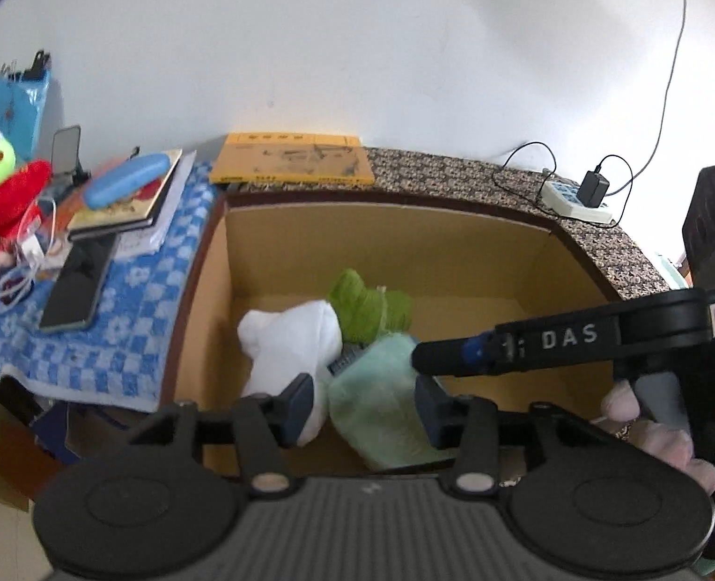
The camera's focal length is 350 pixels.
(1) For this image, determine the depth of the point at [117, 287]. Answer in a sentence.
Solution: The point at [117, 287] is at a depth of 12.8 inches.
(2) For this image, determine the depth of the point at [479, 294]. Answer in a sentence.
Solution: The point at [479, 294] is at a depth of 14.5 inches.
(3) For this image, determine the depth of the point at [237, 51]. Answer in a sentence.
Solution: The point at [237, 51] is at a depth of 19.0 inches.
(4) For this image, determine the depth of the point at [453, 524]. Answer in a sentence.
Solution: The point at [453, 524] is at a depth of 1.8 inches.
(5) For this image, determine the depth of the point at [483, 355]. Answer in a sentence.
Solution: The point at [483, 355] is at a depth of 5.7 inches.
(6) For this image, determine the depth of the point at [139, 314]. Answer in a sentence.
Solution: The point at [139, 314] is at a depth of 12.1 inches.
